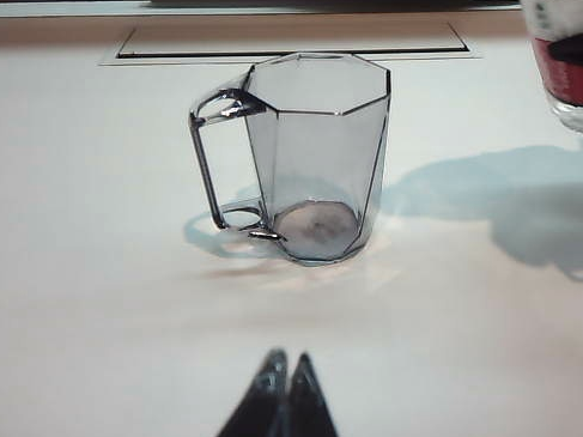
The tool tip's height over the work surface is 14.2 centimeters.
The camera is 22.6 centimeters above the work surface.
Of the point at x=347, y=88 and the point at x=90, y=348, the point at x=90, y=348 is lower.
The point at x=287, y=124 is 9.6 centimeters above the work surface.
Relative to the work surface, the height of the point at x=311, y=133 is 9.2 centimeters.
